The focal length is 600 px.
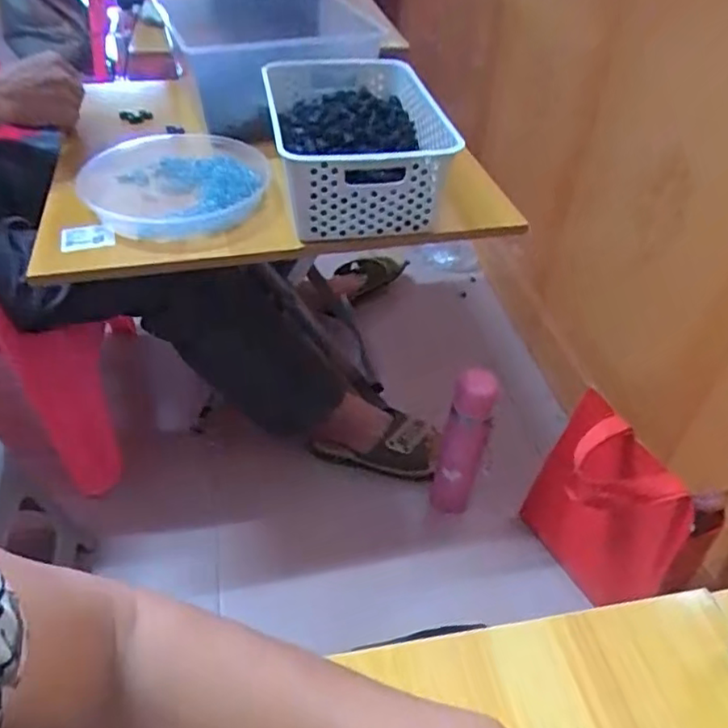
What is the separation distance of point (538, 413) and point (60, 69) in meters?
0.979

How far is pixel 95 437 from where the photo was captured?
1.167 m

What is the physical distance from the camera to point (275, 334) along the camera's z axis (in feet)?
3.389

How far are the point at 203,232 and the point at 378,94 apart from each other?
30.8 centimetres

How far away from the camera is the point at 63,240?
2.337ft

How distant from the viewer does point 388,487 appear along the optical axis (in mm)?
1082

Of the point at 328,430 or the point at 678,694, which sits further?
the point at 328,430

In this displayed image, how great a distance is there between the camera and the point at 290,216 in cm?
68.3

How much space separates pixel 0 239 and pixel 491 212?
0.612 metres

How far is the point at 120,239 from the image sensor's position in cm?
72.0

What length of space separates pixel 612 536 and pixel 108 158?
2.701 ft

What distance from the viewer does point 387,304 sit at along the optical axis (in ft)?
4.943

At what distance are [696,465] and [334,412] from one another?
54.7cm

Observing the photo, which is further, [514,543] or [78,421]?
[78,421]

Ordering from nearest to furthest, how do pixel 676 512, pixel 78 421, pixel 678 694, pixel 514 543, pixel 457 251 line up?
pixel 678 694 → pixel 676 512 → pixel 514 543 → pixel 78 421 → pixel 457 251

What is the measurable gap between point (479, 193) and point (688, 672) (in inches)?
19.95

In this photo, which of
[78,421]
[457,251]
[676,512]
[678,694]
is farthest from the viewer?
[457,251]

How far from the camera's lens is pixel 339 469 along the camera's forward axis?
3.560 ft

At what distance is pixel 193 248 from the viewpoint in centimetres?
70.0

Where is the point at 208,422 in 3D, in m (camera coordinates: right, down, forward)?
(-0.282, 0.106, 1.099)

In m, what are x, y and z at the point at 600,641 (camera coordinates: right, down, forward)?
(0.153, 0.180, 0.392)

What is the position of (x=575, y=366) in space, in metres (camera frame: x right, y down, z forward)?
(0.411, 0.006, 1.178)

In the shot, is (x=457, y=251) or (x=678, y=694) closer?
(x=678, y=694)
